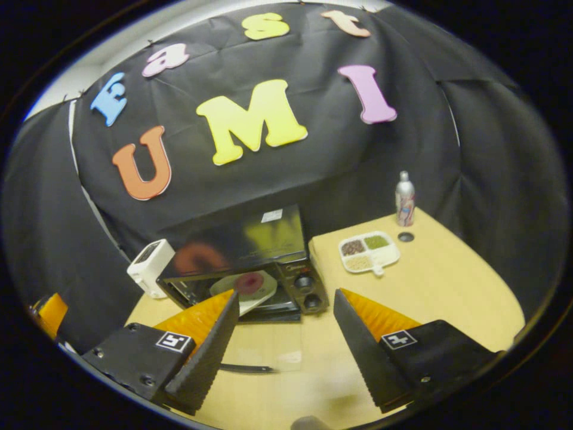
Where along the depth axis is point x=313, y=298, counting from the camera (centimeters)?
Looking through the camera, point x=313, y=298 is about 32.9 cm away.

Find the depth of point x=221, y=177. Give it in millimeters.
Point x=221, y=177 sits 667 mm from the camera.

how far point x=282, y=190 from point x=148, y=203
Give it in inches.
Measured point to point, point x=282, y=190 and point x=148, y=203 are 23.4 in apart.

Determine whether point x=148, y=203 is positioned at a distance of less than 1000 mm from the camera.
Yes.

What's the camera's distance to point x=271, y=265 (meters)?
Point x=271, y=265 lies at roughly 0.290 m from the camera.

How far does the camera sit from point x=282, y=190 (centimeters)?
The estimated depth of point x=282, y=190 from the camera is 69.6 cm.

